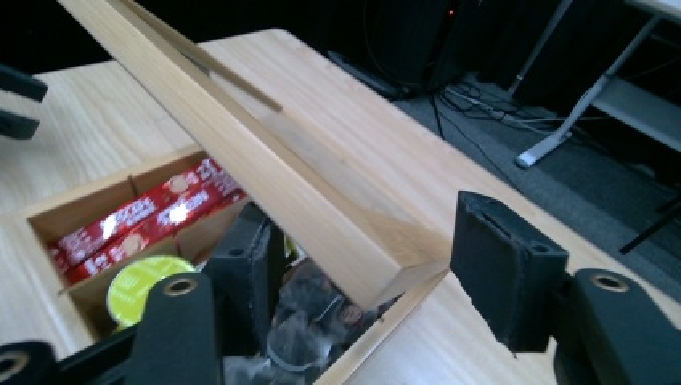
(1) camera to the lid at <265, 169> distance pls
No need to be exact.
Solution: Roughly 0.08 m
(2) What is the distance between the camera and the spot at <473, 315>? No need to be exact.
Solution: Roughly 0.33 m
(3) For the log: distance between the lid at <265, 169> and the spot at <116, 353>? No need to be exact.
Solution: Roughly 0.05 m
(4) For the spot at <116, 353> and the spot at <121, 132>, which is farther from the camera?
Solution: The spot at <121, 132>
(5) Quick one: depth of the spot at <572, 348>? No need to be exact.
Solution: Roughly 0.06 m
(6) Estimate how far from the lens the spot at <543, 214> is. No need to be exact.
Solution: Roughly 0.45 m
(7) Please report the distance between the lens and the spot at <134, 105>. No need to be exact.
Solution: Roughly 0.44 m
